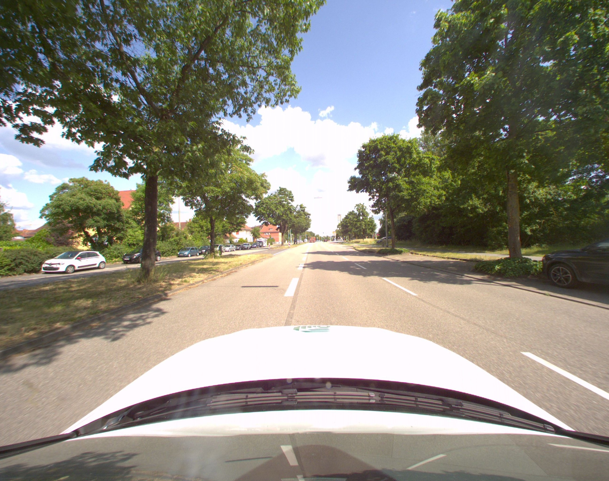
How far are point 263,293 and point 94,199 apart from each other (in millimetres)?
26431

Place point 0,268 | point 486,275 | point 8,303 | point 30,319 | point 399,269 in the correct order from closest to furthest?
point 30,319 < point 8,303 < point 486,275 < point 399,269 < point 0,268

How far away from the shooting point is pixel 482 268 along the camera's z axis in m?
9.70

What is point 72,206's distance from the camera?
2045 centimetres

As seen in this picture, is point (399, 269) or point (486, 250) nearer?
point (399, 269)

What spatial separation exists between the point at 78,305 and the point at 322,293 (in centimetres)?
604

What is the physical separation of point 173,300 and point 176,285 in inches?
61.5

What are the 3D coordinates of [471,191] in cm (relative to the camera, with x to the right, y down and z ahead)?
(1583, -460, 2217)

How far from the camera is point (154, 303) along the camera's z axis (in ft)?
19.3

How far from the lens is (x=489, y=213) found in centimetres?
1875

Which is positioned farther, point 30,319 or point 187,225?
point 187,225

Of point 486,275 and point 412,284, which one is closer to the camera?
point 412,284

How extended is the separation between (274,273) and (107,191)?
80.2 ft

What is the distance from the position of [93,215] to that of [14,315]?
22716mm

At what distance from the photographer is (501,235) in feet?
61.5

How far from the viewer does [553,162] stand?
28.9ft

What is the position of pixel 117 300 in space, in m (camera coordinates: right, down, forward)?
(-4.78, 1.53, 5.70)

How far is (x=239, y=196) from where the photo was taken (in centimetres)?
2092

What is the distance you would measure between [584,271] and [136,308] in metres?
11.5

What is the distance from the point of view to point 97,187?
23.5m

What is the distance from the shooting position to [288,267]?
14020 millimetres

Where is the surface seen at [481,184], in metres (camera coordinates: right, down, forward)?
(8.20, -2.58, 10.83)

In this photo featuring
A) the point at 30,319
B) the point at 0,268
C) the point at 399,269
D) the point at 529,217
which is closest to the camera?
the point at 30,319
